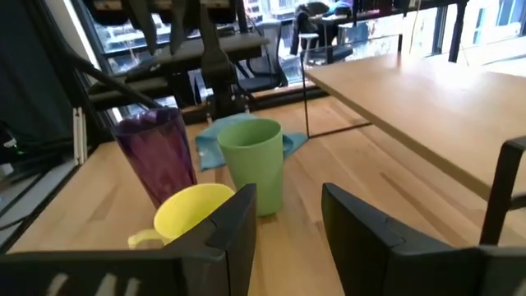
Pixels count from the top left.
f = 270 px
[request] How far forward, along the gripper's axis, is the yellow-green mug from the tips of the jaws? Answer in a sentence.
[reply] Measured along the approach axis, the fingertips are short of the yellow-green mug by 178 mm.
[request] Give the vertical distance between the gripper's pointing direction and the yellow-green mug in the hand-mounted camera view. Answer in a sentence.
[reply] The tool-frame vertical offset from the gripper line to the yellow-green mug comes out to 116 mm down.
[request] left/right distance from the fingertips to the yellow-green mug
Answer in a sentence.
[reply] To be in line with the yellow-green mug, the fingertips should slide 99 mm left.
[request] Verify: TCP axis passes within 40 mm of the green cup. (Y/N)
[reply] N
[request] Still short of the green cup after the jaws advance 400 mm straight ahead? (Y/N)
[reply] N
